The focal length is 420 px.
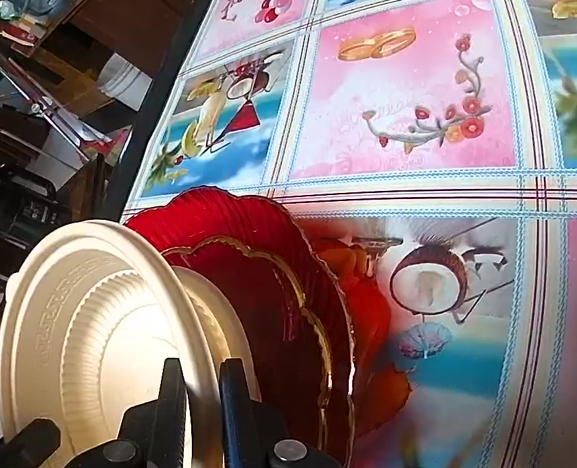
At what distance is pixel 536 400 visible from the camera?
0.384 ft

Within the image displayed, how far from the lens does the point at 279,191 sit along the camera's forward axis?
228 mm

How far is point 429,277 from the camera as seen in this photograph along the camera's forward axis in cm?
16.1

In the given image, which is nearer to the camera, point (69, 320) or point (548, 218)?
point (548, 218)

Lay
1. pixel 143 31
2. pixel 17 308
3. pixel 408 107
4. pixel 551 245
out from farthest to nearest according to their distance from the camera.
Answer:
pixel 143 31, pixel 408 107, pixel 17 308, pixel 551 245

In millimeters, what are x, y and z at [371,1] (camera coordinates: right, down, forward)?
(64, -158, 250)

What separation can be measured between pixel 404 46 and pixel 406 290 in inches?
5.65

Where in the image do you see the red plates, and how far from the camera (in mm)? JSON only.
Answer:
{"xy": [291, 331], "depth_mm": 152}

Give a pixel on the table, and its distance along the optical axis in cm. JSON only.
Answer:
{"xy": [406, 104], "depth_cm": 20.3}

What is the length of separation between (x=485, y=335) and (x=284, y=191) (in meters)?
0.130

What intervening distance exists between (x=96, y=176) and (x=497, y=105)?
1.036 m

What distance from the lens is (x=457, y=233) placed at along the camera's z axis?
16.1 cm

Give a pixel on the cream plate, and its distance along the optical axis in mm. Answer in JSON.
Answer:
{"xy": [96, 364], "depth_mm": 179}

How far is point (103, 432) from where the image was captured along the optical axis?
0.172m

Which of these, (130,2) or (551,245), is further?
(130,2)

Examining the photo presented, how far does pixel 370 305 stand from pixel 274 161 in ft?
0.356

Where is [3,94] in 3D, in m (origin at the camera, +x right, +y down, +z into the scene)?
(-2.784, -1.522, 3.312)

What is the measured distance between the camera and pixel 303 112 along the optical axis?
24.3cm

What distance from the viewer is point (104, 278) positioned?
17.2 centimetres

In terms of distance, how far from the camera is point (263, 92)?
0.902 ft
